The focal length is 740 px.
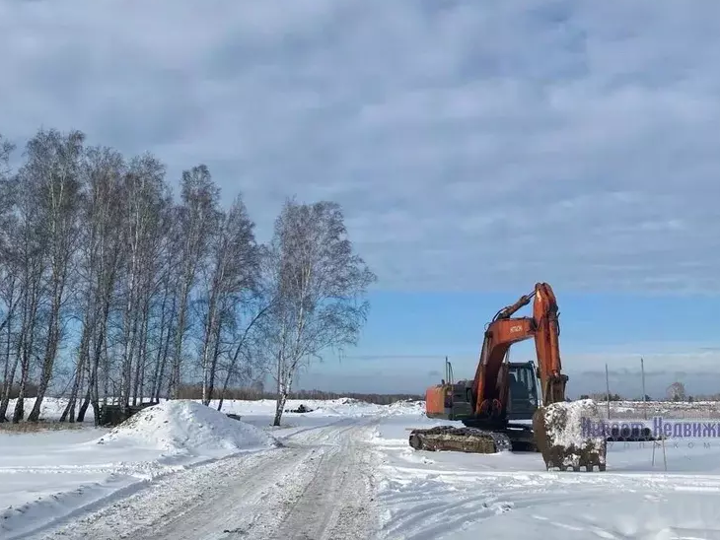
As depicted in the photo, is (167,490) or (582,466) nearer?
(167,490)

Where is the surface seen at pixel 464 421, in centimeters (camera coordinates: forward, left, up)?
(2138, -301, -436)

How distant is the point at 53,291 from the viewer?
1143 inches

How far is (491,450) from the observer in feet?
61.1

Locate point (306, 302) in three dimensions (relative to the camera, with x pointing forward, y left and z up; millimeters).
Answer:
(33732, 2430, -1446)

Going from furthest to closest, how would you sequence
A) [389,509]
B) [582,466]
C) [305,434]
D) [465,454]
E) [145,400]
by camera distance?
[145,400]
[305,434]
[465,454]
[582,466]
[389,509]

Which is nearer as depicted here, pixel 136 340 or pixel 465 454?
pixel 465 454

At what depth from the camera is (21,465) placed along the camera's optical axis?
1475cm

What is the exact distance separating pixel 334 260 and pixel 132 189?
9405 millimetres

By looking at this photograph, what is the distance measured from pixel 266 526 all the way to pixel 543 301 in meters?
9.38

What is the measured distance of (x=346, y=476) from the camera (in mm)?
14386

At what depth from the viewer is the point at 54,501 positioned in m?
10.2

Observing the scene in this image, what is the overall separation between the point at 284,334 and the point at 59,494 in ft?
76.9

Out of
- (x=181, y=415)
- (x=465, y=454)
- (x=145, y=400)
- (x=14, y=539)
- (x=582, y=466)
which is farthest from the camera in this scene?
(x=145, y=400)

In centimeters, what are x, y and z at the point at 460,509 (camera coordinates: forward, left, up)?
(1028, -139, -331)

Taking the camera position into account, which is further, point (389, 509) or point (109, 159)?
point (109, 159)

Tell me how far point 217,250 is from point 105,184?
18.4 ft

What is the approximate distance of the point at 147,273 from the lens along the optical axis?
101 ft

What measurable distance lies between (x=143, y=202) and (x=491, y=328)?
55.1 ft

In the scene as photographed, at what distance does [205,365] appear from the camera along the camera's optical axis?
109ft

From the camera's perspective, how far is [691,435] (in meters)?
25.8

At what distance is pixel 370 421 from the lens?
42.4 metres

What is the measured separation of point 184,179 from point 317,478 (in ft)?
69.5
